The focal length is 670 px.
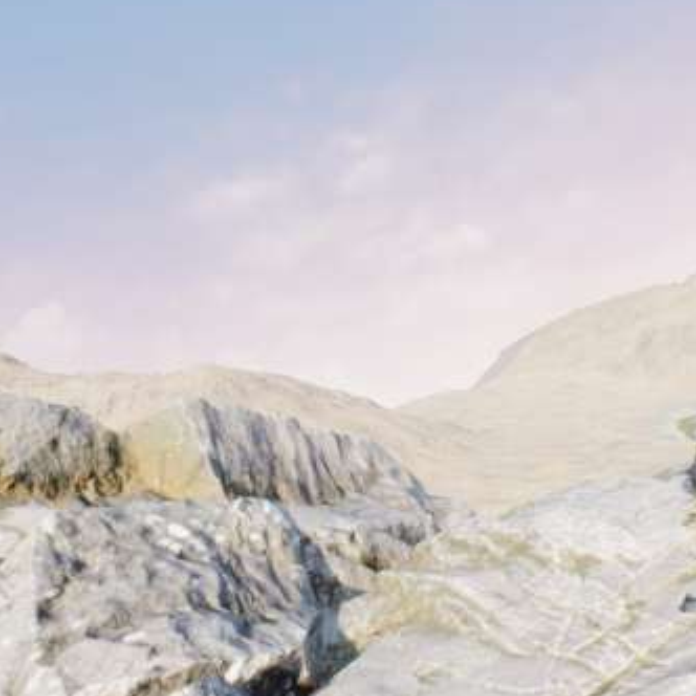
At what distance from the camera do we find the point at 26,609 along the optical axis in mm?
10154

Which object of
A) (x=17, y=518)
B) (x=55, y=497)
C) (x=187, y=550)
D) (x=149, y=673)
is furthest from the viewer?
(x=55, y=497)

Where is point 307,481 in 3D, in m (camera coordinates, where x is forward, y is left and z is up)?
(24.19, 1.53, -4.86)

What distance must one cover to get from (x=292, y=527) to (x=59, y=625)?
7.42 metres

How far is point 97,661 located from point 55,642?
116 cm

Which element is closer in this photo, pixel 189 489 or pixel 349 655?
pixel 349 655

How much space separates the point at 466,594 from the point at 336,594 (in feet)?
16.9

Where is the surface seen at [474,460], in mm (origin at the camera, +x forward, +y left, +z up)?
(62274, -11567, -10515)

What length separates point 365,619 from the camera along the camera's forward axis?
15297mm

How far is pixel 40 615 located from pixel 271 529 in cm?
650

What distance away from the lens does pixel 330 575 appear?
56.3ft

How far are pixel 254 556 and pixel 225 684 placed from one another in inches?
232

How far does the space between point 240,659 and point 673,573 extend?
22.5ft

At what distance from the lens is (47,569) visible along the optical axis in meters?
11.0

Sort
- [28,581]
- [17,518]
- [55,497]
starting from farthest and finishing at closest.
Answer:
[55,497]
[17,518]
[28,581]

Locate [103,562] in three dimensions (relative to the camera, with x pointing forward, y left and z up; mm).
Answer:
(11792, 4345, -3833)

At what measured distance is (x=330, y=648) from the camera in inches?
565

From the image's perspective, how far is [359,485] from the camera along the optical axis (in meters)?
27.1

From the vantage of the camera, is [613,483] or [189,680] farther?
[613,483]

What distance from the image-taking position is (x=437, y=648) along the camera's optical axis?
11.7 meters

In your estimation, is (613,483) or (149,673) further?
(613,483)

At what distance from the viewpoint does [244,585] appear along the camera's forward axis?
45.2 feet

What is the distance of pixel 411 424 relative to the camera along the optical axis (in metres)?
74.2
